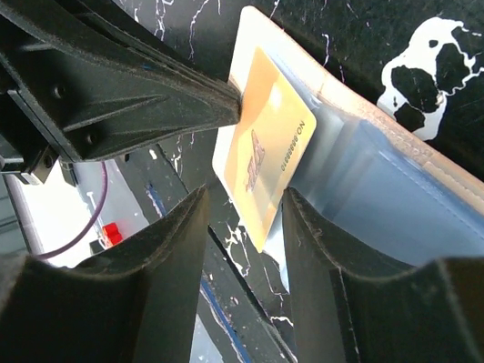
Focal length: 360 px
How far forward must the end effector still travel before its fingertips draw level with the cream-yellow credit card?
around 0.8 in
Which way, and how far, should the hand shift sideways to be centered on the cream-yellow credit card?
right: 0.3 in
